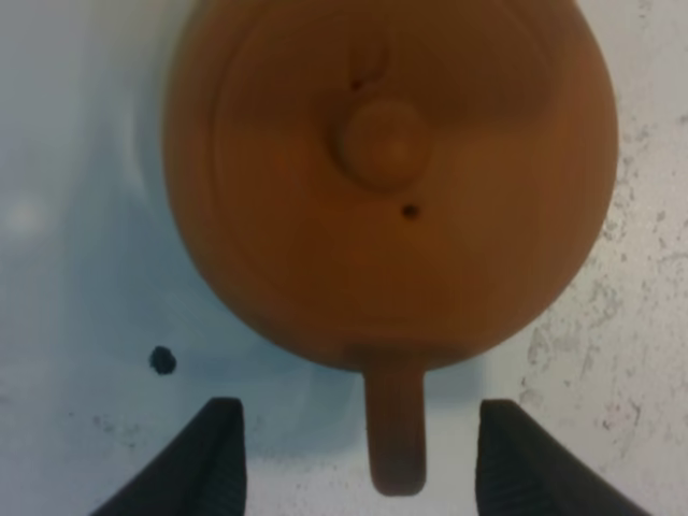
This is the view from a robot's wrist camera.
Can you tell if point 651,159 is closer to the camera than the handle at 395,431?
no
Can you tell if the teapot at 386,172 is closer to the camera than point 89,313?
yes
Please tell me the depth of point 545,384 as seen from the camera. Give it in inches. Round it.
around 7 in
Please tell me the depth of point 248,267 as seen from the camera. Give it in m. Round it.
around 0.11 m
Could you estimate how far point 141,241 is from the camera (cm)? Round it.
around 18 cm
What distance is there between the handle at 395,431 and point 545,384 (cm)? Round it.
around 7 cm
